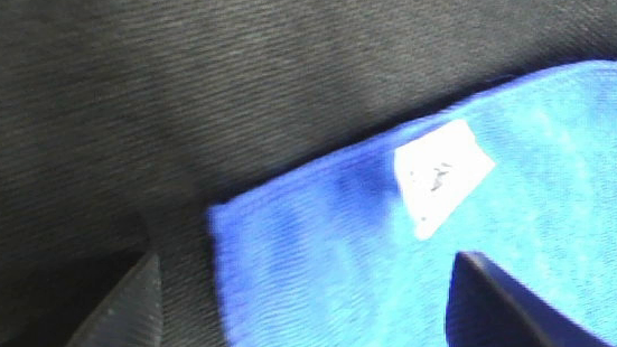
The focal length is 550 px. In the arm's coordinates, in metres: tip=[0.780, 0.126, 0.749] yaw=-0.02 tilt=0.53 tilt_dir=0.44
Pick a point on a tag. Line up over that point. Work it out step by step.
Tag: at (439, 176)
Going straight down, the gripper lands at: (279, 273)
Gap right in the image ≈ 0.048 m
Gap up in the image ≈ 0.020 m
Image right, in the arm's axes = (cos(yaw), sin(yaw)) = (cos(-0.02), sin(-0.02)) = (1.000, -0.020)
Image up, in the arm's axes = (-sin(yaw), cos(yaw)) = (0.020, 1.000)
Move = gap right × image right + gap up × image up = 0.048 × (1.000, -0.020) + 0.020 × (0.020, 1.000) = (0.048, 0.019) m
New position = tip + move = (0.780, 0.126) + (0.048, 0.019) = (0.828, 0.145) m
Length of the move = √(0.048² + 0.019²) = 0.052 m
Lined up already (within 0.02 m)? 0.052 ≥ 0.02, so no
